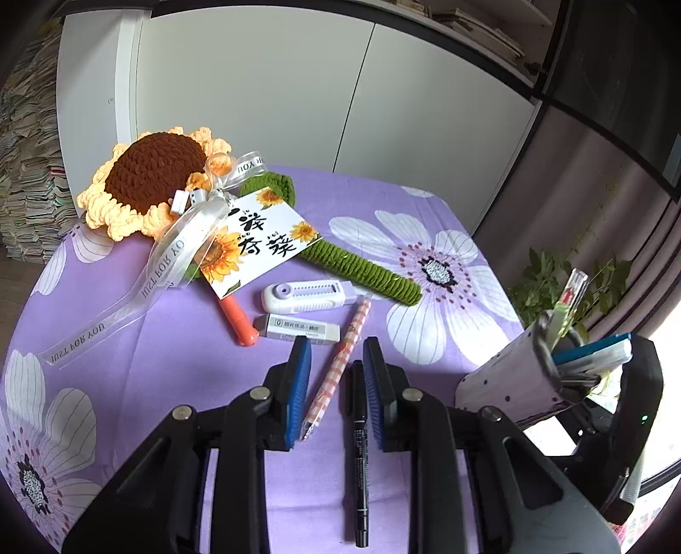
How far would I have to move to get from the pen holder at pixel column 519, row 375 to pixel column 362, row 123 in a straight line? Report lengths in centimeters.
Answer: 58cm.
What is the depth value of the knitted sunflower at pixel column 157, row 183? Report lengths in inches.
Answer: 8in.
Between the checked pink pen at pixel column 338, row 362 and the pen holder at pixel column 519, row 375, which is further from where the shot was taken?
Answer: The checked pink pen.
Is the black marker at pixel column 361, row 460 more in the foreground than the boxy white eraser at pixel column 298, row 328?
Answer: Yes.
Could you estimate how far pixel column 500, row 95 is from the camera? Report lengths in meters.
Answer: 0.47m.
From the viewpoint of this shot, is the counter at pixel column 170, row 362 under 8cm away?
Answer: No.
